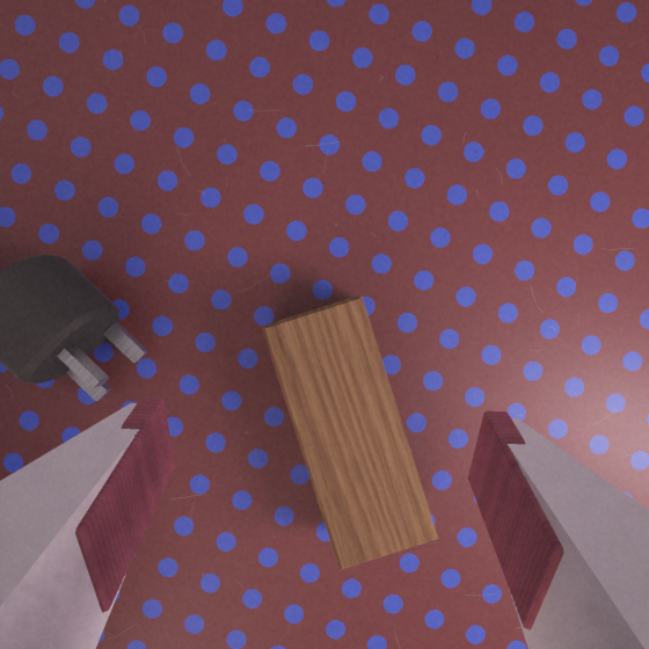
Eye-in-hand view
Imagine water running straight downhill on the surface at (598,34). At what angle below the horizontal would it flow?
0°

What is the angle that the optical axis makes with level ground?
88°

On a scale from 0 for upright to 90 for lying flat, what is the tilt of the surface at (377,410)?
90°

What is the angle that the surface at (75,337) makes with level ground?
89°

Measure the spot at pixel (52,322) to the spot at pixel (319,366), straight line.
94 millimeters

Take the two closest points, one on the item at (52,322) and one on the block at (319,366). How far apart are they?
52 millimeters

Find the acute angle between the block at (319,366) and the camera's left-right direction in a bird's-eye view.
72°

